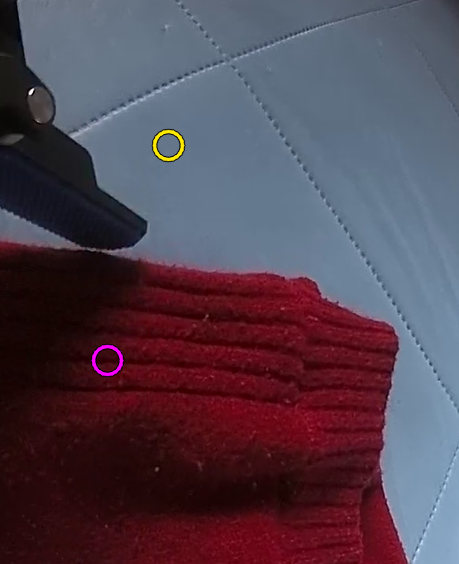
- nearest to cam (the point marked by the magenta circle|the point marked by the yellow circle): the point marked by the magenta circle
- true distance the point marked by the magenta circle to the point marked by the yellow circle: 111 millimeters
